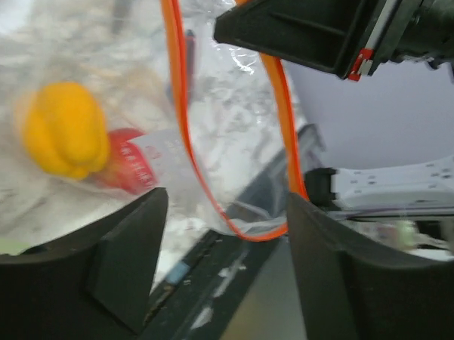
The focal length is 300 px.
- What is the depth value of the yellow fruit at [64, 130]?
- approx. 0.259 m
- How much do the fingers need to go left or right to get in line with the yellow fruit at [64, 130]?
- 0.145 m left
